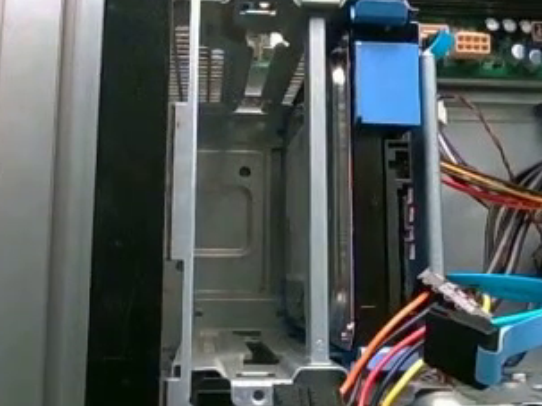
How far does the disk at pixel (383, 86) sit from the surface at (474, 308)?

7.0cm

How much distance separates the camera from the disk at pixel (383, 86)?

21.5cm

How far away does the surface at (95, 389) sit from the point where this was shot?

18.3cm

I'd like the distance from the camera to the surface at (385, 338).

20.3cm

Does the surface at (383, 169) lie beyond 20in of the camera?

no

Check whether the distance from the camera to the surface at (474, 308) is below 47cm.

yes

